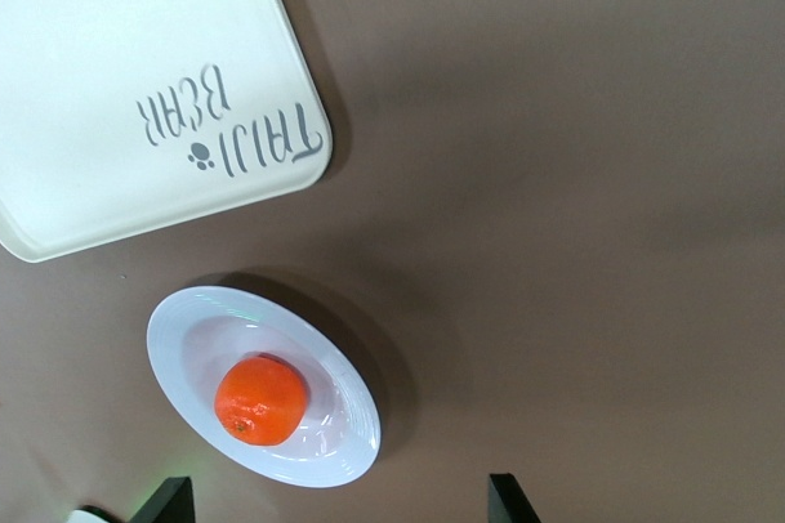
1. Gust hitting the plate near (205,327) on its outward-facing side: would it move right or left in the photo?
right
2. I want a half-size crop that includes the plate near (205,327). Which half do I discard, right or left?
right
